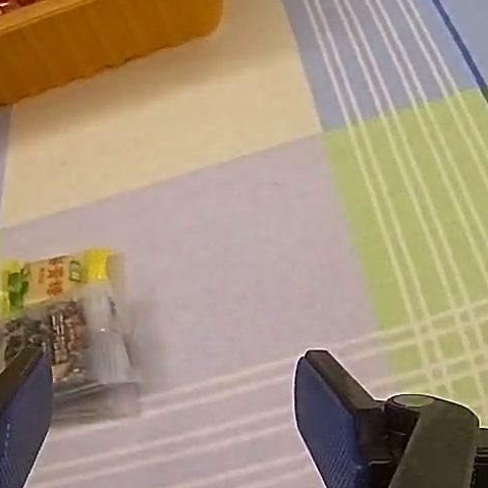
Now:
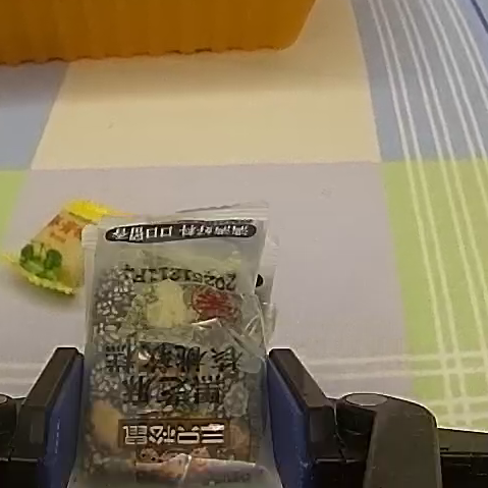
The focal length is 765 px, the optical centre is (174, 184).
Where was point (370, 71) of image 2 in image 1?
[297, 36]
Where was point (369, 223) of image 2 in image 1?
[321, 202]
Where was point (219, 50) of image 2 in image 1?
[148, 54]
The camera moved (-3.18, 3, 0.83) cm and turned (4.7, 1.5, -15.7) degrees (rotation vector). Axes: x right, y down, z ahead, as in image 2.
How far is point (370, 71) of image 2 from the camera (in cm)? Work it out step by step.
Same point in image 1: (297, 36)
Lens distortion: too large to triangulate
Depth by eye ≈ 35.7 cm
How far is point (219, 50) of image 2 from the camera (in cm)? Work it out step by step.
Same point in image 1: (148, 54)
Lens distortion: small
Corrected for the turn = (148, 54) rotated by (-4.7, -1.5, 15.7) degrees = (156, 112)
Disparity in x = 156 − 219 = -63 px
Pixels from centre = 156 − 174 = -18 px
Depth = (focal length × move right − pixels from centre × move ahead) ÷ disparity = (765 × (-3.18) − (-18) × 0.83) ÷ (-63) = (-2432.7 − (-14.94)) ÷ (-63) = -2417.76 ÷ (-63) = 38.4 cm
